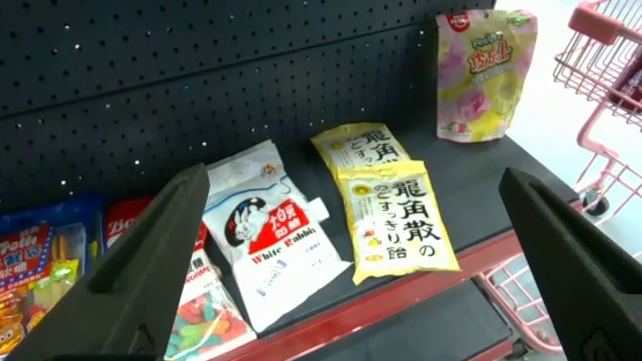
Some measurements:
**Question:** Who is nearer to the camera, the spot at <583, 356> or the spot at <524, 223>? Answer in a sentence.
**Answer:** The spot at <583, 356> is closer.

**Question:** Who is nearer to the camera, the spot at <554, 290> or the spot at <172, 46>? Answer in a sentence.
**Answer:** The spot at <554, 290> is closer.

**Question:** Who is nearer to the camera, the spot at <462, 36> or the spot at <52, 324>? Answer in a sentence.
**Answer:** The spot at <52, 324> is closer.

